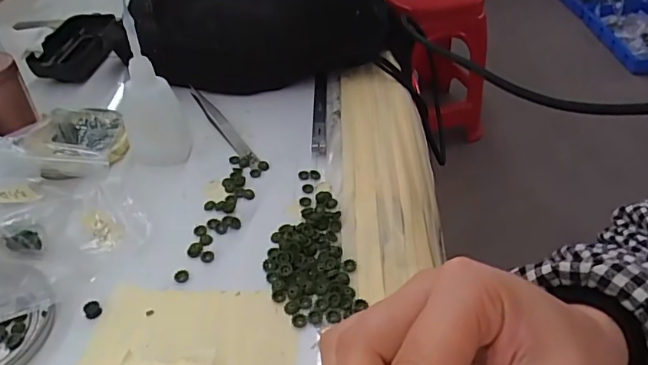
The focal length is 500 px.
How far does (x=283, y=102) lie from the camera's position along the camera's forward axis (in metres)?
0.441

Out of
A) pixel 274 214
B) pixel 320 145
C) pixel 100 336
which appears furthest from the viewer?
pixel 320 145

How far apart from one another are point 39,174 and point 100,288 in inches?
4.19

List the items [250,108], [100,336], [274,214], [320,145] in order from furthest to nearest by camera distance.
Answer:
1. [250,108]
2. [320,145]
3. [274,214]
4. [100,336]

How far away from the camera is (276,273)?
294 mm

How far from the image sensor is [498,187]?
168.8cm

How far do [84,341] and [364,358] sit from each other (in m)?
0.171

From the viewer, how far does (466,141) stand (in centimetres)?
174.0

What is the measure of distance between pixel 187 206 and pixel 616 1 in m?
2.705

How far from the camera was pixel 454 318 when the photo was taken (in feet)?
0.551

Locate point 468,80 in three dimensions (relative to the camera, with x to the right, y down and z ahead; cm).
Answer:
(46.0, -32.6, 156.9)

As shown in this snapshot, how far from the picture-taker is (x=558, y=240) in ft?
5.766

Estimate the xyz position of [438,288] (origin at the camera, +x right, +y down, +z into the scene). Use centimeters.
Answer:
(4.1, 3.8, 18.1)

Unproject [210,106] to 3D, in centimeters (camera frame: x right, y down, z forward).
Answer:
(-9.7, -6.5, 42.0)

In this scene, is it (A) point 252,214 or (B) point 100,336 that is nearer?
(B) point 100,336

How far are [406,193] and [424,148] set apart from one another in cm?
5.8

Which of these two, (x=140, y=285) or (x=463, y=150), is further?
(x=463, y=150)

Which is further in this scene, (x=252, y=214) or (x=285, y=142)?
(x=285, y=142)

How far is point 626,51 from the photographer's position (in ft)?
6.727

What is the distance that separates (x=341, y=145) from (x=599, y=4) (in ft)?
8.345

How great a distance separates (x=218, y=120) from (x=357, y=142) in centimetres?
11.7

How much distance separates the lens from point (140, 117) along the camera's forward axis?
34.5 centimetres

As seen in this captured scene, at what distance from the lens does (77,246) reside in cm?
30.9
